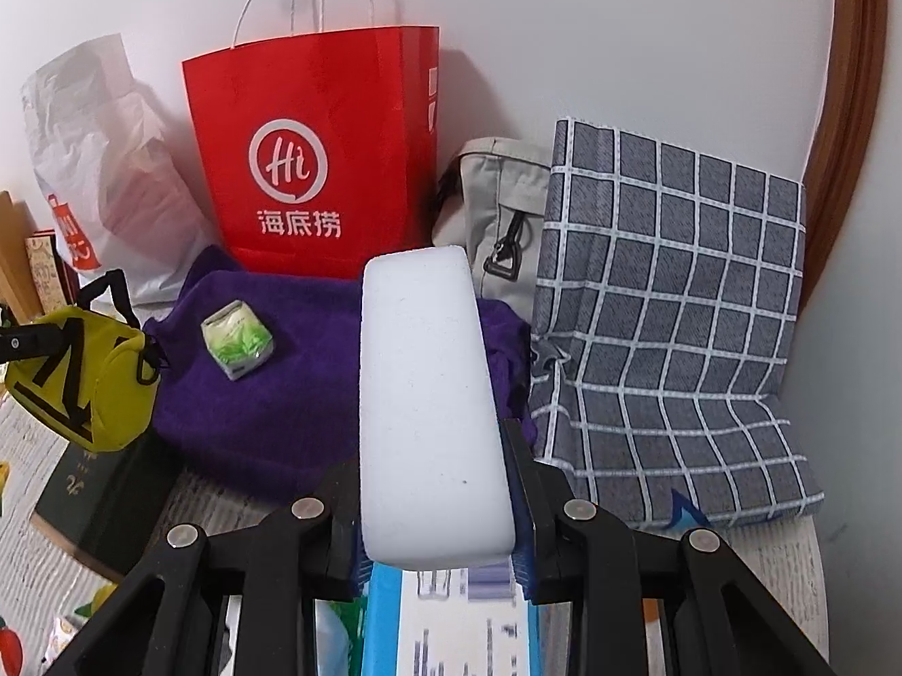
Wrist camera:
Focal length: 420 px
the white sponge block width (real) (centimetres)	3.1
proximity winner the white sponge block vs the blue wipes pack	white sponge block
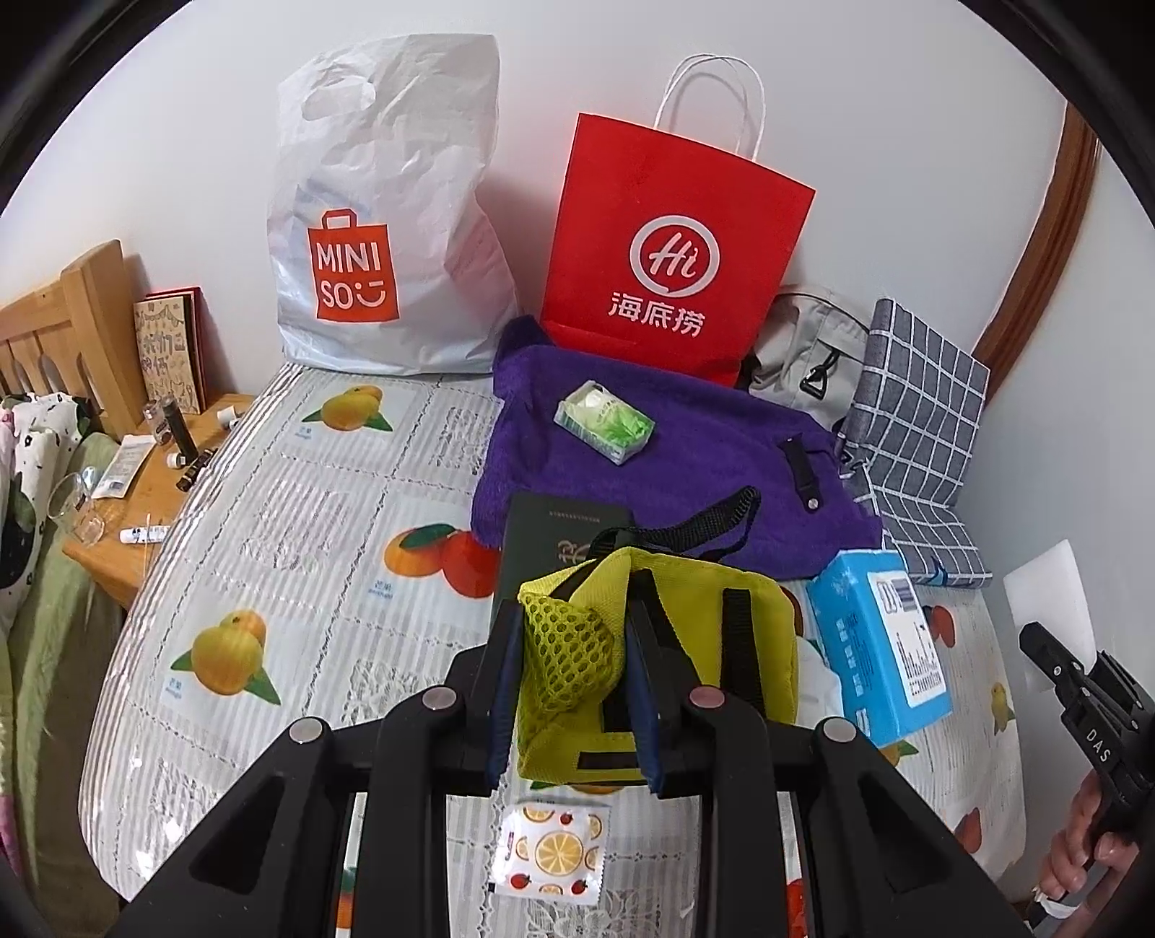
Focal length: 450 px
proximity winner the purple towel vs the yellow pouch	yellow pouch
